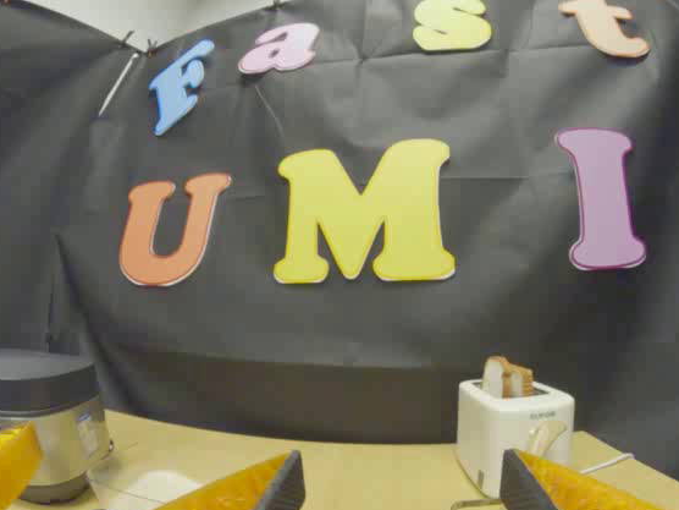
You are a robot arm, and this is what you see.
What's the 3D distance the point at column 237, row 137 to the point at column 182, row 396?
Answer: About 70.8 cm.
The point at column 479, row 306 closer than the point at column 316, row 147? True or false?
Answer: true
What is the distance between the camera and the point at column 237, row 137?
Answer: That's 95.9 cm.
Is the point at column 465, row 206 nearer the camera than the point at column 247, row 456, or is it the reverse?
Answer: The point at column 247, row 456 sits closer.
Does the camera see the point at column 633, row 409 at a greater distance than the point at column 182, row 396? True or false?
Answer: false
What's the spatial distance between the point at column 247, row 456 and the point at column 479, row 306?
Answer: Estimated: 50.7 cm.
